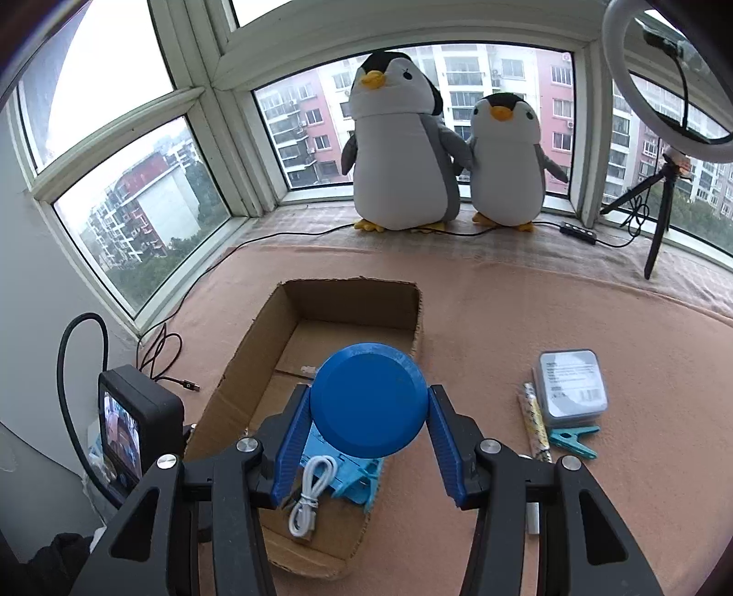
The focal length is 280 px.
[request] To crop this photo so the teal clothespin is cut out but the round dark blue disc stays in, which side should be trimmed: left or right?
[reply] right
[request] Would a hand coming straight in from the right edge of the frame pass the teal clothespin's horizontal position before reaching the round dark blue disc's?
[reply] yes
